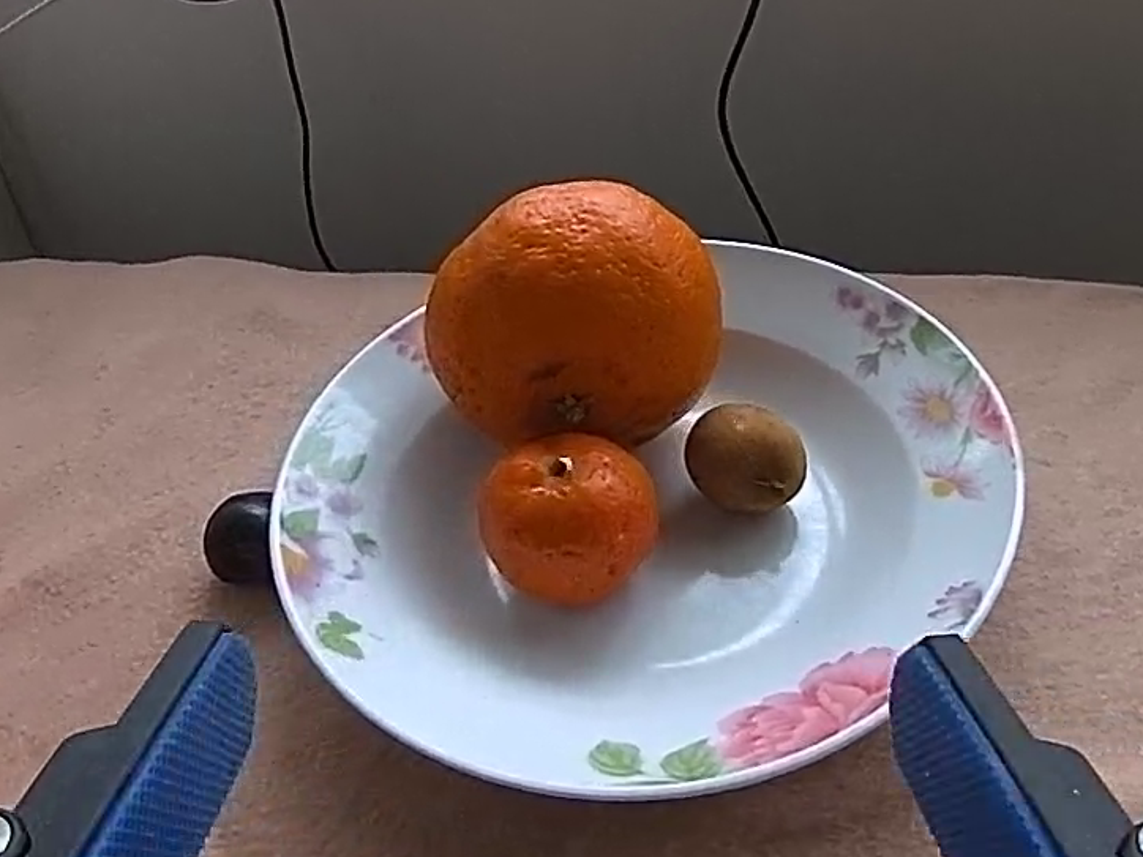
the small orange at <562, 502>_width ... 4.0cm
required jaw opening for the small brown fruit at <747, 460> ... 2.9cm
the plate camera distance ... 20.9cm
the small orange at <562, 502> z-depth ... 21.1cm
